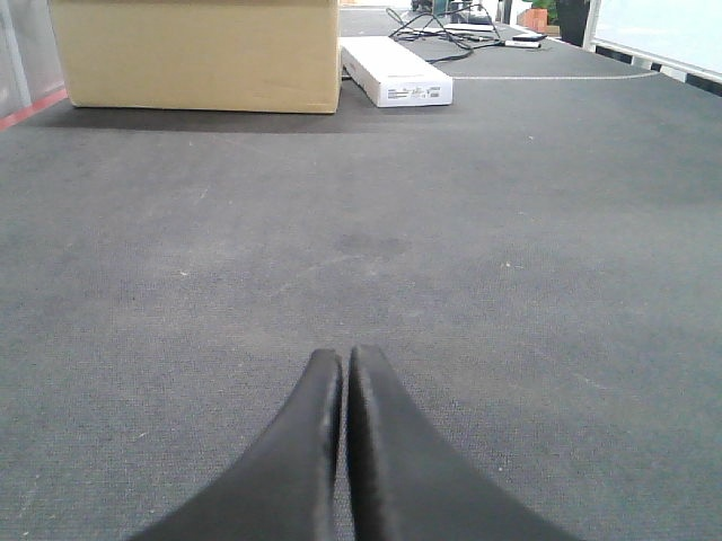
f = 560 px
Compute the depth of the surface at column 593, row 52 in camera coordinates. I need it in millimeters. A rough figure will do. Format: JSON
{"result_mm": 1597}
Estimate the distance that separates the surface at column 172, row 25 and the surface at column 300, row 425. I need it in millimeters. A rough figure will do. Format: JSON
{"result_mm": 933}
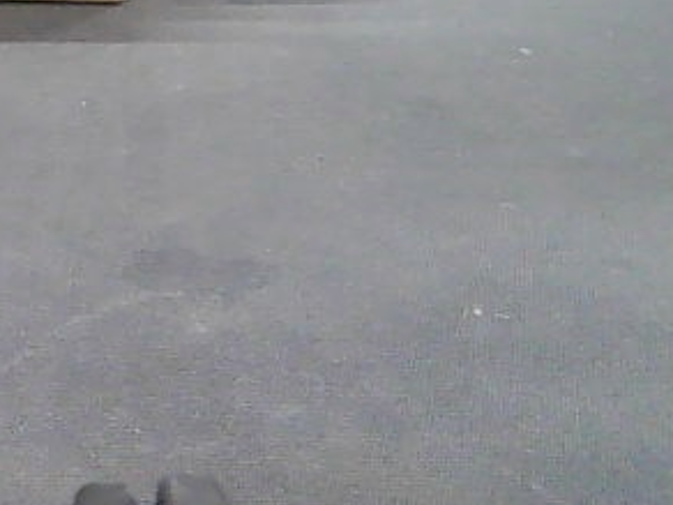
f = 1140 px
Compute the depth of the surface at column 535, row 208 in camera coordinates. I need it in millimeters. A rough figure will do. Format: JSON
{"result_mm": 616}
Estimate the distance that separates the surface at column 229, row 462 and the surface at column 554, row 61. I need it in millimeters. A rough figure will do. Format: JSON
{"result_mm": 552}
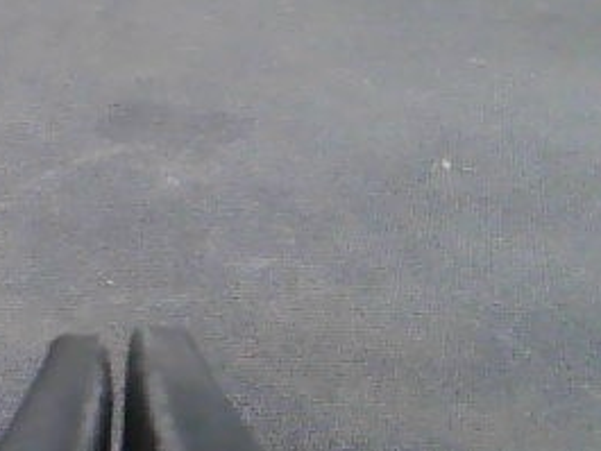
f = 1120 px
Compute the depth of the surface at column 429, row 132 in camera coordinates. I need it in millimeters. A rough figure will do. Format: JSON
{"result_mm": 532}
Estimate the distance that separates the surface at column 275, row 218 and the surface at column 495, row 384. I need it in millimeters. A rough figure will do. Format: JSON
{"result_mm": 115}
